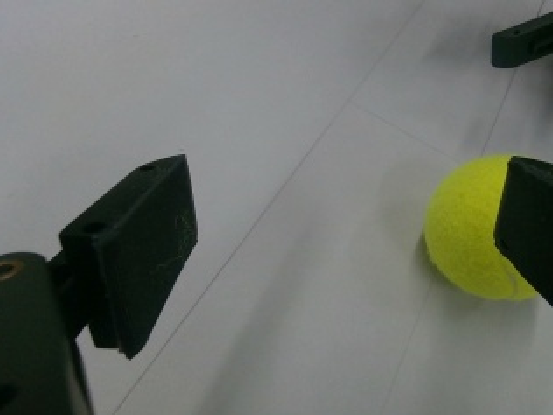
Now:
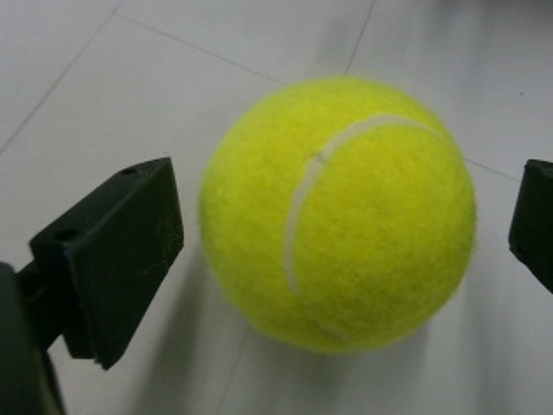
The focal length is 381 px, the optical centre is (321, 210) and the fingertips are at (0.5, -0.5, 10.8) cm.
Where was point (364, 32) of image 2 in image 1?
[494, 129]
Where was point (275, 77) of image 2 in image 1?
[439, 150]
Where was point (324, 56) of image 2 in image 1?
[468, 141]
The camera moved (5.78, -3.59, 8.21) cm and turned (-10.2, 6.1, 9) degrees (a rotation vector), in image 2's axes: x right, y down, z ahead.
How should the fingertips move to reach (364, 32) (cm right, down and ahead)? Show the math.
Same point in image 1: (494, 129)
Lens distortion: small
Without the rotation = (494, 129) rotated by (10.2, -6.1, -9) degrees = (436, 36)
Disparity in x = 436 - 364 = 72 px
Pixels from centre = 436 - 321 = 115 px
Depth = (focal length · move right - pixels from centre · move ahead) / disparity = (381 · 5.78 - 115 · 8.21) / 72 = (2202.18 - 944.15) / 72 = 1258.03 / 72 = 17.5 cm
Right of the camera = (x - centre x) · depth / focal length = (364 - 321) · 17.5 / 381 = 2.0 cm
Down from the camera = (y - centre y) · depth / focal length = (32 - 210) · 17.5 / 381 = -8.2 cm
From the fingertips = (right, down, depth) - fingertips = (2.0, -8.2, 17.5) - (0.5, -0.5, 10.8) = (1.5, -7.7, 6.7) cm
Would closing now pinch that exact spot? no
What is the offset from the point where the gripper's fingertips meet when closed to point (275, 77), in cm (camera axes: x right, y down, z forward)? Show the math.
Same point in image 1: (439, 150)
Lens distortion: small
Without the rotation = (439, 150) rotated by (10.2, -6.1, -9) degrees = (384, 65)
Disparity in x = 384 - 275 = 109 px
Pixels from centre = 384 - 321 = 63 px
Depth = (focal length · move right - pixels from centre · move ahead) / disparity = (381 · 5.78 - 63 · 8.21) / 109 = (2202.18 - 517.23) / 109 = 1684.95 / 109 = 15.5 cm
Right of the camera = (x - centre x) · depth / focal length = (275 - 321) · 15.5 / 381 = -1.9 cm
Down from the camera = (y - centre y) · depth / focal length = (77 - 210) · 15.5 / 381 = -5.4 cm
From the fingertips = (right, down, depth) - fingertips = (-1.9, -5.4, 15.5) - (0.5, -0.5, 10.8) = (-2.4, -4.9, 4.7) cm
Would closing now pinch that exact spot? no
